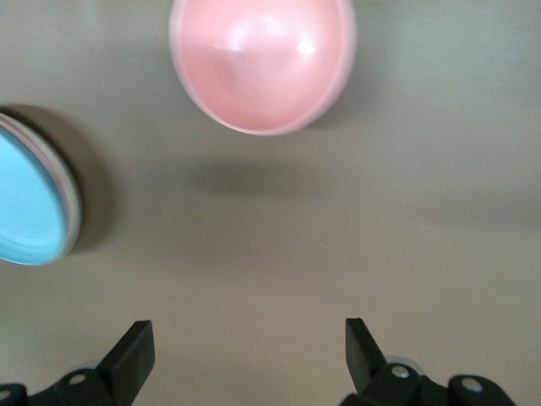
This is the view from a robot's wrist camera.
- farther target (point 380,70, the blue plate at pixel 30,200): the blue plate at pixel 30,200
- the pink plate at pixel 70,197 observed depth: 37.6cm
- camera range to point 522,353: 37.5cm
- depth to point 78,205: 39.2cm
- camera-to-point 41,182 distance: 34.9cm
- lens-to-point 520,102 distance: 27.8cm
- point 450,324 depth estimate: 37.8cm
